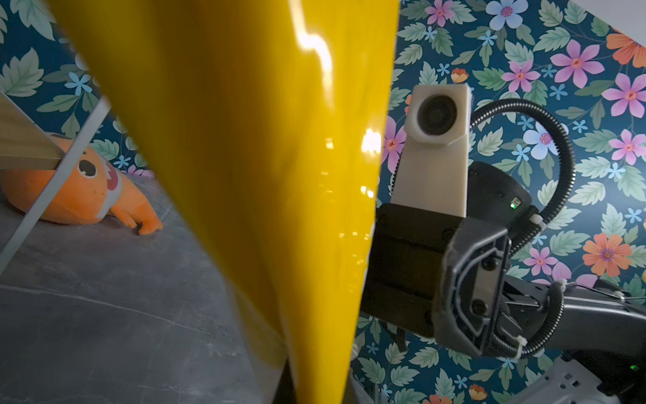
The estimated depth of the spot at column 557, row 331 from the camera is 280 millimeters.
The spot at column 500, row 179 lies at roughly 235 millimeters from the camera.
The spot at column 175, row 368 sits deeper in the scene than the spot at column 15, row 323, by 83 millimeters.
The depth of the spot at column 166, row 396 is 301 millimeters.
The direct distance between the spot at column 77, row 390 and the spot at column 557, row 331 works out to 473 millimeters.
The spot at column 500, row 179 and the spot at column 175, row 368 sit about 409 millimeters from each other.
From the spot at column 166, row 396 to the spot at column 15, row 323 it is 160 millimeters.
